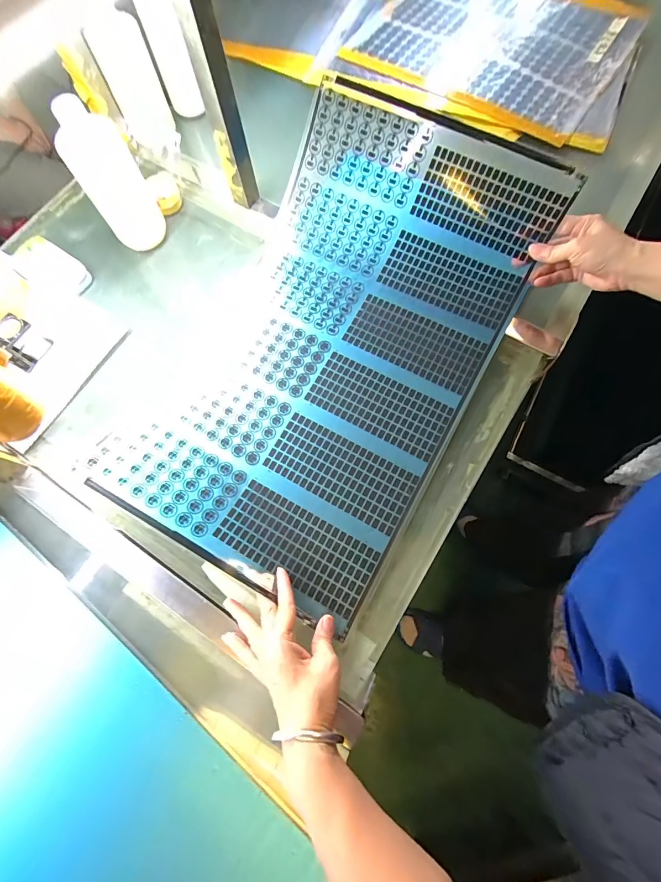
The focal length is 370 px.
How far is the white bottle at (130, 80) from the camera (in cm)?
59.2
